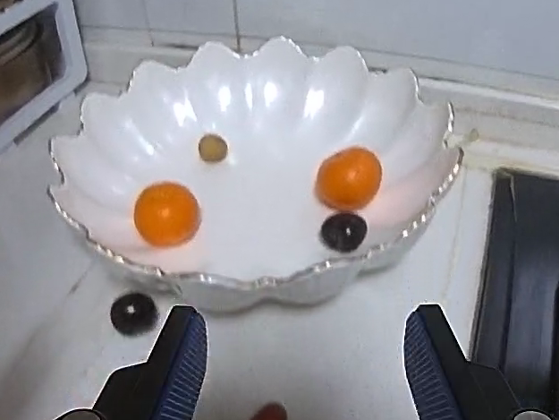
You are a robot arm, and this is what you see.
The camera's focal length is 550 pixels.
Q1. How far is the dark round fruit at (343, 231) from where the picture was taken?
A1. Around 34.6 cm.

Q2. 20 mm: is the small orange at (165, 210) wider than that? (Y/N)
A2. Y.

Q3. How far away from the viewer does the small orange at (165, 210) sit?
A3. Somewhere near 35.2 cm.

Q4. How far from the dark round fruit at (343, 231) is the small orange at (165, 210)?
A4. Just about 11.6 cm.

